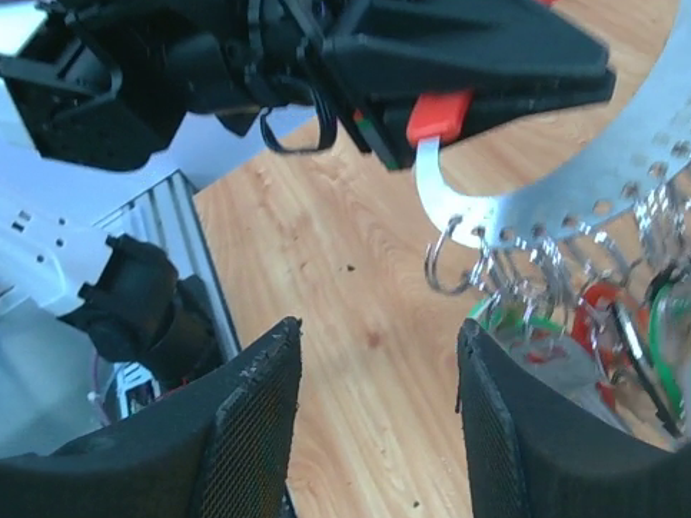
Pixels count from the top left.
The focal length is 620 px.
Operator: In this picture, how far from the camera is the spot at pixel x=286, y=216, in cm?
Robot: 68.6 centimeters
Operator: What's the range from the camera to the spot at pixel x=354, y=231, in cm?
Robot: 62.8 centimeters
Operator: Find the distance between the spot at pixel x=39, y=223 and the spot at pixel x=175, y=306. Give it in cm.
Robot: 13.3 centimeters
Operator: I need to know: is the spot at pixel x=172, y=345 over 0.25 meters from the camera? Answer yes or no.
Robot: yes
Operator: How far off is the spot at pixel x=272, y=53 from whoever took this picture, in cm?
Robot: 24.3 centimeters
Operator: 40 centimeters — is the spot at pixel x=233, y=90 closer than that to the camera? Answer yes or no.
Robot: yes
